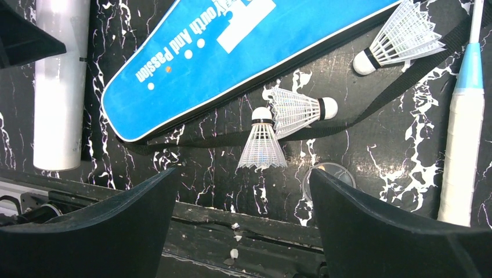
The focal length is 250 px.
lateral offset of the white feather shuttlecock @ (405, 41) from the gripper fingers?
154 millimetres to the right or so.
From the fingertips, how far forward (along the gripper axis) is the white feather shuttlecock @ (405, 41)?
I'd say 146 millimetres.
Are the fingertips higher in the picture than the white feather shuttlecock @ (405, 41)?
No.
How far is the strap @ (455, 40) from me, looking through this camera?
Close to 262 millimetres.
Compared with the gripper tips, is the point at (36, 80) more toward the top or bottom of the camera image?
The point at (36, 80) is nearer the top of the camera image than the gripper tips.
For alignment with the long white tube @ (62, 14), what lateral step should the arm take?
262 millimetres to the left, approximately.
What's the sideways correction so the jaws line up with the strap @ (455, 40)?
Estimate: 222 millimetres to the right.
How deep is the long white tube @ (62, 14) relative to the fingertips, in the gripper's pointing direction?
Around 284 millimetres to go.
